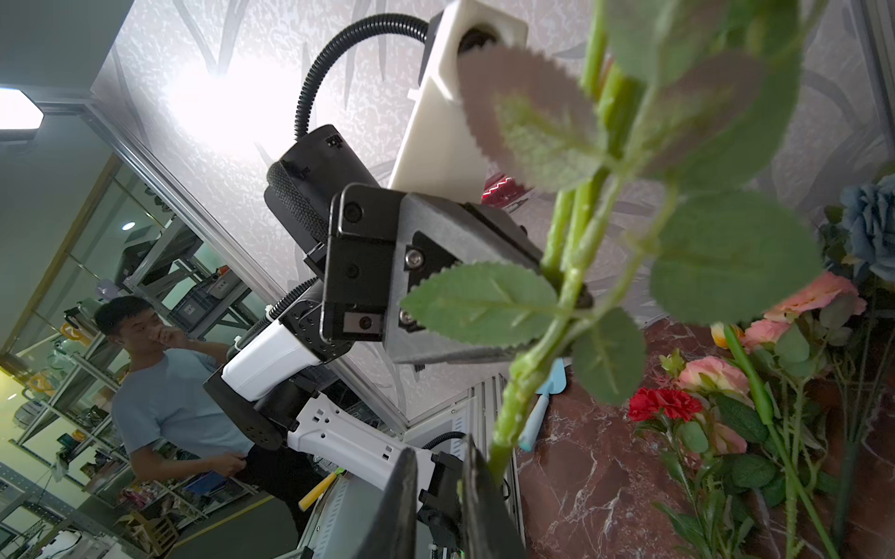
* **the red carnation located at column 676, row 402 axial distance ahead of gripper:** 19.7 centimetres
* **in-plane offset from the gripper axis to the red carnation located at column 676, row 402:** 26.4 centimetres to the right, 18.1 centimetres down
